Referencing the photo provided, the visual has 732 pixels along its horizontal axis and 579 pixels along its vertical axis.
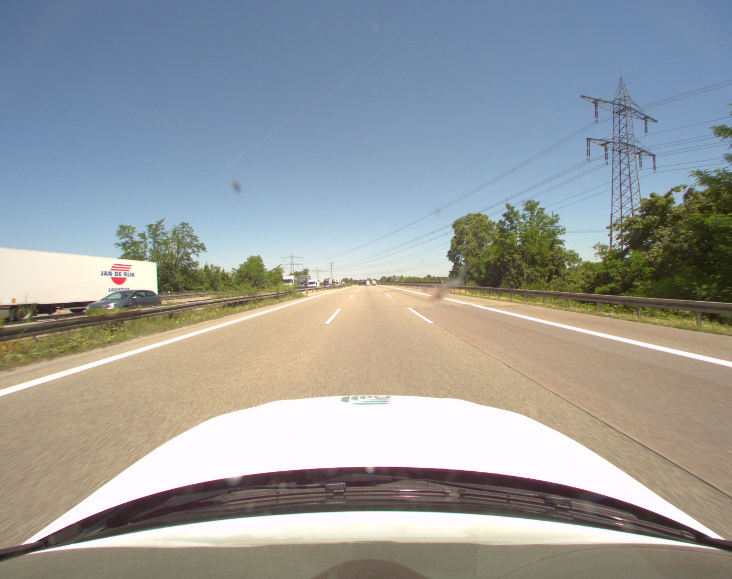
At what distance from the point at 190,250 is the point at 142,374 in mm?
52287

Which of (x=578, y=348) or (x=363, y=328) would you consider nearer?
(x=578, y=348)

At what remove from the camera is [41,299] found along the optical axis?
18249 mm

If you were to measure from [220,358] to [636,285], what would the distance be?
19.7m

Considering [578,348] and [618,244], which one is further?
[618,244]

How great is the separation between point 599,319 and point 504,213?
23757 mm

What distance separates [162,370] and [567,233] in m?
35.7

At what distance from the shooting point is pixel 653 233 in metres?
17.2

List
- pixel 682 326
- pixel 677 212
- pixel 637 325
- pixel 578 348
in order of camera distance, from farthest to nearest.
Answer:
pixel 677 212 > pixel 637 325 > pixel 682 326 > pixel 578 348

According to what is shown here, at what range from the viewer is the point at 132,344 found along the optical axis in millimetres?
8089

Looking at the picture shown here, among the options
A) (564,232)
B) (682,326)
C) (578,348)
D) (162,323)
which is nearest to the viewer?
(578,348)

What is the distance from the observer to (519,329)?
31.0 feet

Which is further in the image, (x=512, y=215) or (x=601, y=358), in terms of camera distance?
(x=512, y=215)

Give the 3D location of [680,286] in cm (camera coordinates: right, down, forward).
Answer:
(1287, -15, 1293)

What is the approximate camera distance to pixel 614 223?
58.6 ft

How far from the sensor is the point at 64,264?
1978cm

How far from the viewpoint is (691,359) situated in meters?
5.76

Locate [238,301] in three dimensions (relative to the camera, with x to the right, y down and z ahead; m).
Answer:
(-7.63, 0.69, 18.57)

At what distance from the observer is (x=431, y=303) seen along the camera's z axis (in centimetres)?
1978

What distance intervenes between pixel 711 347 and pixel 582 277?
56.0 feet

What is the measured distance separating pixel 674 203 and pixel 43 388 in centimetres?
2609

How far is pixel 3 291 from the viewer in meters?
16.5

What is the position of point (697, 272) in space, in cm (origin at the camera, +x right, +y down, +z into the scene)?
(1394, -71, 1325)
